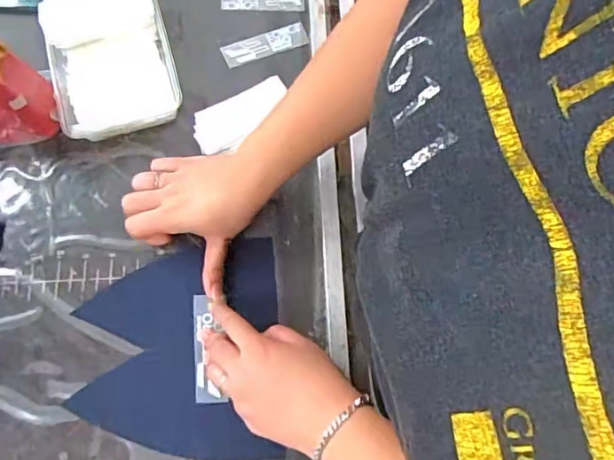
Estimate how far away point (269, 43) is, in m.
0.588
